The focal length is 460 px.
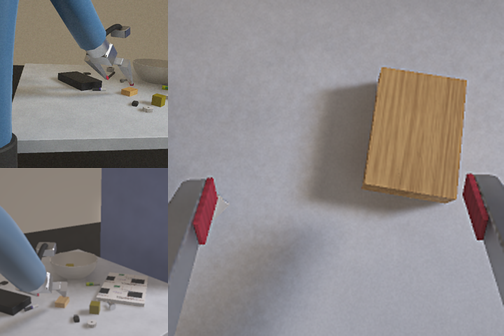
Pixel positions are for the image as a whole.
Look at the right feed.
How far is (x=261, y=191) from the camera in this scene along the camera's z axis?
17.7 cm

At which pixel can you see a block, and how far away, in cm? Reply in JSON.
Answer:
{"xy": [416, 136], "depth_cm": 16.3}

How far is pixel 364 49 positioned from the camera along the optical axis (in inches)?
7.32

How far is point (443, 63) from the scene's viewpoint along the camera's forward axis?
0.185 m

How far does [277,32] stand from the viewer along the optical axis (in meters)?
0.187

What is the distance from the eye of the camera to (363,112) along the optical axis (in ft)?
0.596

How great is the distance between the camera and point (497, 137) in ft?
0.591
